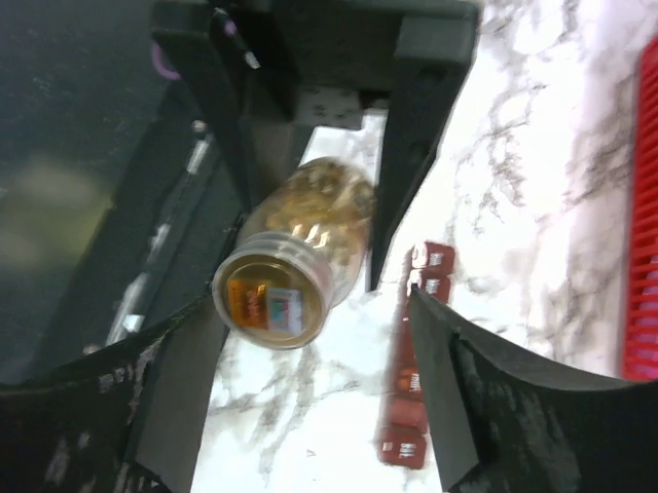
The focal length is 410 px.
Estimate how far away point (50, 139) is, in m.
0.408
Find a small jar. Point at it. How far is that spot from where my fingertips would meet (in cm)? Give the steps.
Where the fingertips would meet: at (315, 302), depth ~ 14.9 cm
Small jar: at (293, 266), depth ~ 12.4 cm
Ahead = object depth - fingertip depth = 12.4 - 14.9 = -2.5 cm
Right of the fingertips ~ -0.6 cm
Down from the fingertips ~ -1.4 cm
Straight-line distance = sqrt(ahead**2 + right**2 + down**2) = sqrt((-2.5)**2 + (-0.6)**2 + (-1.4)**2) = 2.9 cm
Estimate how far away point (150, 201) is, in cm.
39.8
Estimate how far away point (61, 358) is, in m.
0.365
